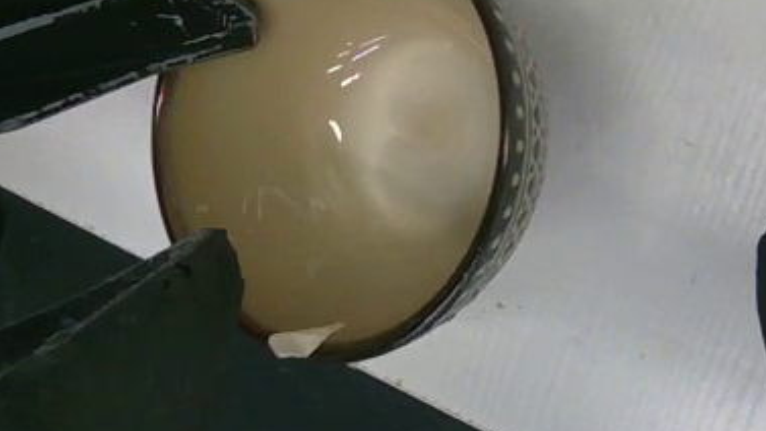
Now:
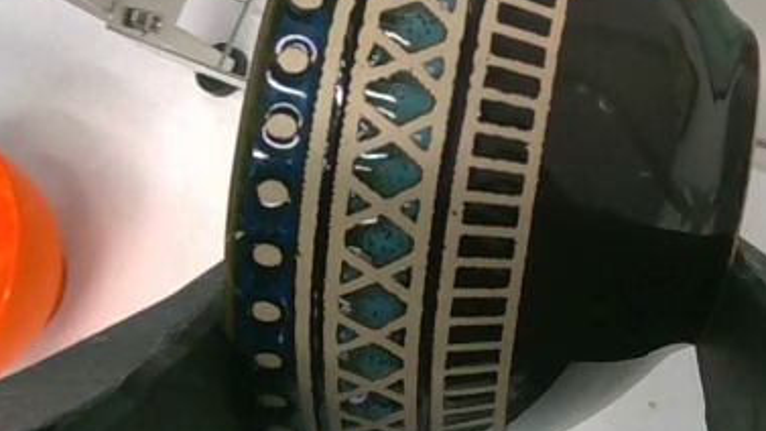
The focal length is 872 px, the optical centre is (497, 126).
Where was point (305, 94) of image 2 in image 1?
moved
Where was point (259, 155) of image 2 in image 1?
moved
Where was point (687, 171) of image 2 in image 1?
moved
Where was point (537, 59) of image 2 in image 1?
moved
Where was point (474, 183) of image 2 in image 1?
moved
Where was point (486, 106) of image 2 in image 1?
moved
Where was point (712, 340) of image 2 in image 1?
on the gripper
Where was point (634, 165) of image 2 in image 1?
moved
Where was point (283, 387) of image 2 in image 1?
on the gripper
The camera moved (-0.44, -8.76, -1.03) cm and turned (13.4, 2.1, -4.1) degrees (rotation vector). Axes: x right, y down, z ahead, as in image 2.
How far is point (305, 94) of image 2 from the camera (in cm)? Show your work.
Match in image 1: it moved, so can't triangulate
Depth ≈ 9.2 cm
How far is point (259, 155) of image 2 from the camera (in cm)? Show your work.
Match in image 1: it moved, so can't triangulate
Depth ≈ 9.4 cm
